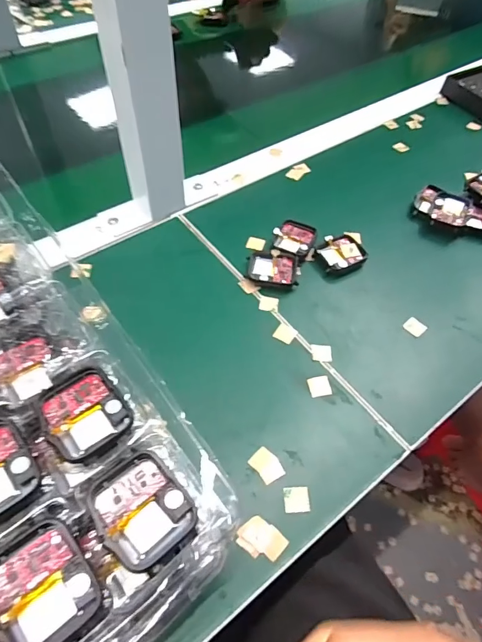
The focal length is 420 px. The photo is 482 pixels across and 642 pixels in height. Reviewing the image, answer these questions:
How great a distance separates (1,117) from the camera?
0.70 meters

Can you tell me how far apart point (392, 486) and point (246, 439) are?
2.793ft

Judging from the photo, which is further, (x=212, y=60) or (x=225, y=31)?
(x=212, y=60)

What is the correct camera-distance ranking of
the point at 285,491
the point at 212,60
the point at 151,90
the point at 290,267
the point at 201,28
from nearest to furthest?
the point at 285,491, the point at 151,90, the point at 290,267, the point at 201,28, the point at 212,60

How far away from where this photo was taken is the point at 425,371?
33.0cm

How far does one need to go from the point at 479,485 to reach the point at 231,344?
72.1 cm

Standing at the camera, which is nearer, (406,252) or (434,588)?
(406,252)

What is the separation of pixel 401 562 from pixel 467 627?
160 mm

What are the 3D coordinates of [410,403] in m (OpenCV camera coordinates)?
(0.127, 0.062, 0.310)

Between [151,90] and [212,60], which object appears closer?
[151,90]

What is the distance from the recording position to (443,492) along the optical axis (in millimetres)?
1044

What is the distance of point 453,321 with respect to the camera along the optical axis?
1.200 feet

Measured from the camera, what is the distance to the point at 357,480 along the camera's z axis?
27.8 cm

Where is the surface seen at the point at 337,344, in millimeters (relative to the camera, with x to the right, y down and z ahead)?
(80, 19, 344)

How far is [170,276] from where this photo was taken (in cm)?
37.3

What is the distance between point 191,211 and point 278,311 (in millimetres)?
150

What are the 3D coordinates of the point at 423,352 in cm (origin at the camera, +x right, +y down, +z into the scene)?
(15.1, 2.6, 34.4)

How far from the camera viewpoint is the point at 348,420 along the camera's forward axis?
11.93 inches

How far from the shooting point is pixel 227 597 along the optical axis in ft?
0.79

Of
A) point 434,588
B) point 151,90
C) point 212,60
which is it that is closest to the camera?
point 151,90

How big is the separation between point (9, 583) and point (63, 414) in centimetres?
7.2

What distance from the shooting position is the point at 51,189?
791 mm

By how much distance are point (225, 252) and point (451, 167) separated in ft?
0.99
